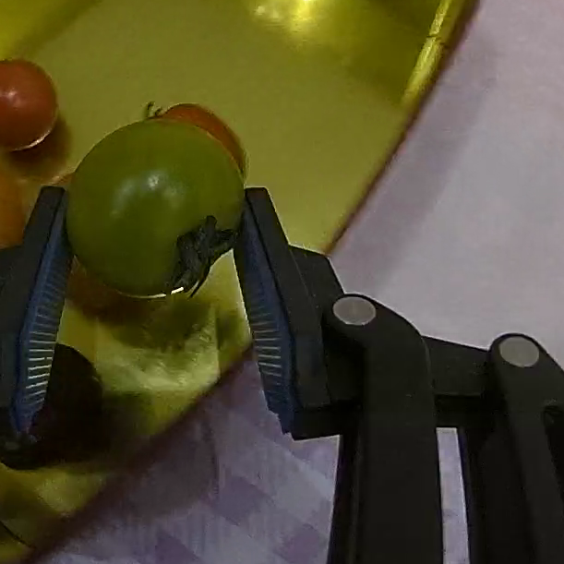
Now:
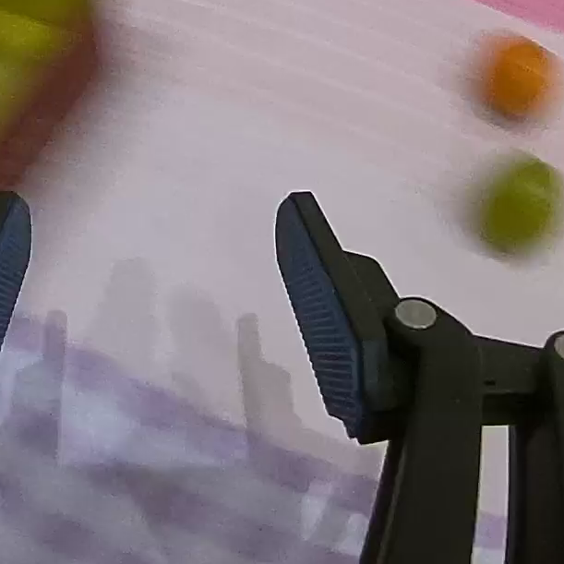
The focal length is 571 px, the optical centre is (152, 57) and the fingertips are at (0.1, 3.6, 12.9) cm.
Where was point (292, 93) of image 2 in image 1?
out of view
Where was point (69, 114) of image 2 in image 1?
[418, 112]
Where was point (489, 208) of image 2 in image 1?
out of view
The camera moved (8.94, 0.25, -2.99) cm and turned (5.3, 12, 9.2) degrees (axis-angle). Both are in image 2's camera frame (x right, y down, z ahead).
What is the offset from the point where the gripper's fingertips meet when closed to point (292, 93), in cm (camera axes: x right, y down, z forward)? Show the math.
Same point in image 1: out of view, so can't triangulate
Estimated depth ~ 24.0 cm
Right of the camera = (x - centre x) * depth / focal length = (292 - 152) * 24.0 / 571 = 5.9 cm
Down from the camera = (y - centre y) * depth / focal length = (93 - 57) * 24.0 / 571 = 1.5 cm
Offset = (right, down, depth) - fingertips = (5.9, 1.5, 24.0) - (0.1, 3.6, 12.9) = (5.8, -2.1, 11.1) cm
Between the fingers? no
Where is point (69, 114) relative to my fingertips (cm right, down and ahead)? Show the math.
Same point in image 1: (418, 112)
Lens distortion: too large to triangulate
Estimated depth ~ 22.6 cm
Right of the camera = (x - centre x) * depth / focal length = (69 - 152) * 22.6 / 571 = -3.3 cm
Down from the camera = (y - centre y) * depth / focal length = (114 - 57) * 22.6 / 571 = 2.3 cm
Offset = (right, down, depth) - fingertips = (-3.3, 2.3, 22.6) - (0.1, 3.6, 12.9) = (-3.4, -1.3, 9.7) cm
Between the fingers? no
